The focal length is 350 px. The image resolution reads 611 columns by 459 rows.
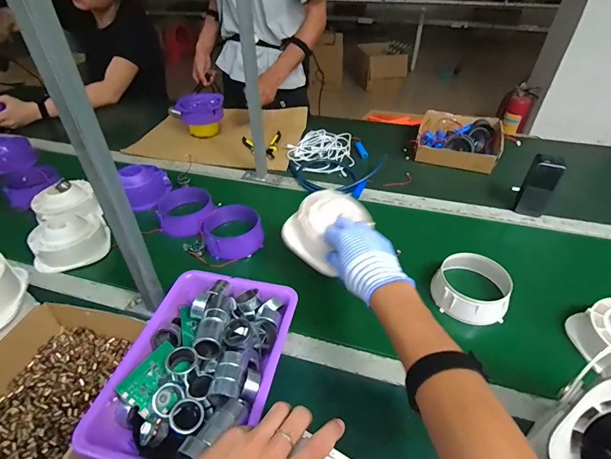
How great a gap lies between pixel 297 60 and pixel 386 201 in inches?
20.11

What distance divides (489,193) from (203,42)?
3.313 ft

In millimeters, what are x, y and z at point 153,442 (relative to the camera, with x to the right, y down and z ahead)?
(-168, 235, 383)

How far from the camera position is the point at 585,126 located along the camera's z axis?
1968 millimetres

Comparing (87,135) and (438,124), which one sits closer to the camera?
(87,135)

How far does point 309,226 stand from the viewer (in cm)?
56.3

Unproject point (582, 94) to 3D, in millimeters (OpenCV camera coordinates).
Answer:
(1530, -748, 1915)

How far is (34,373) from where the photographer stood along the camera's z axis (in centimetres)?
48.6

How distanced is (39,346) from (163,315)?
201 mm

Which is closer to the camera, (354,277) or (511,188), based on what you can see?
(354,277)

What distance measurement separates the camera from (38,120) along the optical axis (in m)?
1.096

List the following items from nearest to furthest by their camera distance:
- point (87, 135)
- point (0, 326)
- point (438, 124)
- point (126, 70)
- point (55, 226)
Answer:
point (87, 135)
point (0, 326)
point (55, 226)
point (438, 124)
point (126, 70)

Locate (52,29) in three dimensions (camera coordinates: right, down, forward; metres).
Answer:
(-0.244, -0.192, 0.334)

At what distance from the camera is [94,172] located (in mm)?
436

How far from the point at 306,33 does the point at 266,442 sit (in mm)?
1025

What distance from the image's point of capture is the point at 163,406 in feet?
1.401

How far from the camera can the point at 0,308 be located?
1.544ft

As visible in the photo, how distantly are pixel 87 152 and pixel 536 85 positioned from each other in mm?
2483

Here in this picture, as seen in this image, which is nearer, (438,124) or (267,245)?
(267,245)

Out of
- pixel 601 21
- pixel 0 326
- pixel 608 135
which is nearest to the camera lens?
pixel 0 326

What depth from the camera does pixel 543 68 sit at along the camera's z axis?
208.0 cm

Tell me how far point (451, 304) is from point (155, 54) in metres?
1.405

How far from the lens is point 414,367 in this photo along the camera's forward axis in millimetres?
325
